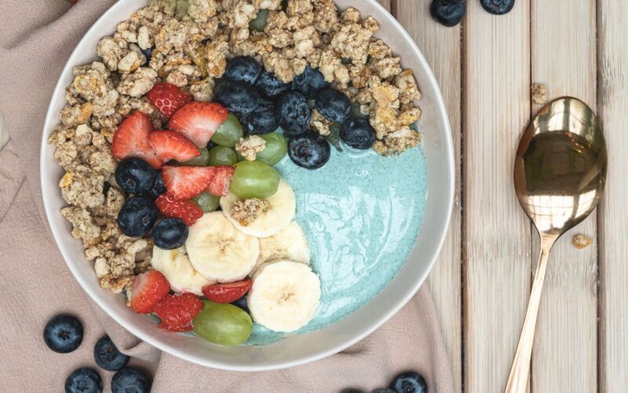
### How long would the green grape located at 223,324 be if I held it up to a ruler, in centimetres? Reply in plain English.
Judging from the image, the green grape located at 223,324 is about 2.3 cm long.

### How wide does the hand have to open to take the blueberry located at 293,113, in centimetres? Reply in plain English.
The breadth of the blueberry located at 293,113 is about 1.7 cm.

### Find the true width of the green grape located at 223,324. Use centimetres. Reply in plain English.
The green grape located at 223,324 is approximately 1.6 cm in width.

